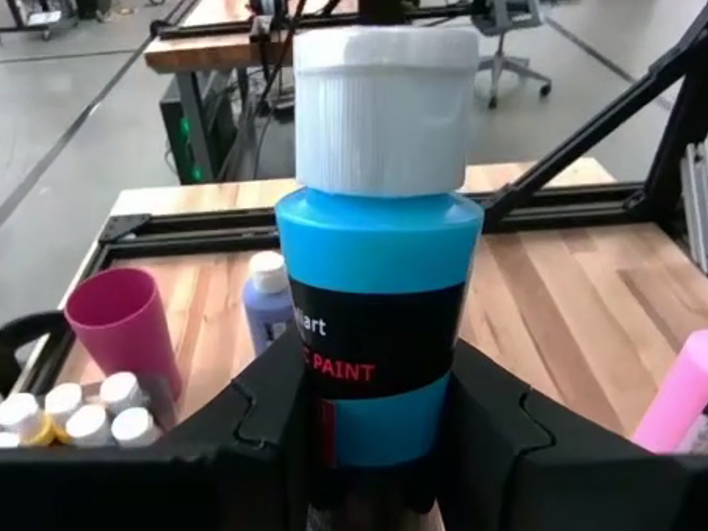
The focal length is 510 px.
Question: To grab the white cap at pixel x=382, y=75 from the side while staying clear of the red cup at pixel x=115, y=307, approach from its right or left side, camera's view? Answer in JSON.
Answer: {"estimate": "right"}

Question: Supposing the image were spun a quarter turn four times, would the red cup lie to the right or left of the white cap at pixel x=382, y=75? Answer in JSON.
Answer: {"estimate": "left"}

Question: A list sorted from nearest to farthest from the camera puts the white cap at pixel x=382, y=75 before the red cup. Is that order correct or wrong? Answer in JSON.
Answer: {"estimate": "correct"}

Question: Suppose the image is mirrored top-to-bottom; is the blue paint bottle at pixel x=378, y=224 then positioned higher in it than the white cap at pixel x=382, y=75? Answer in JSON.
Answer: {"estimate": "yes"}

